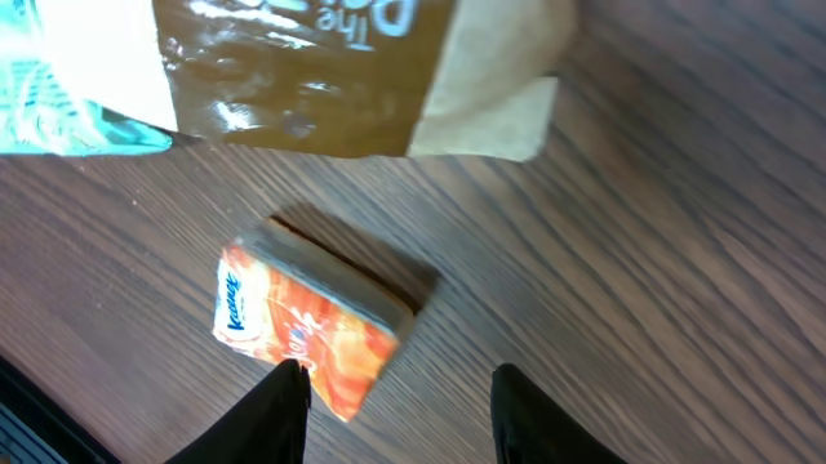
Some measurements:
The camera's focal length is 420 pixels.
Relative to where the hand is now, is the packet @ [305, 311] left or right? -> left
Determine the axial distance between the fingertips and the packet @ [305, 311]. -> 5.0 cm
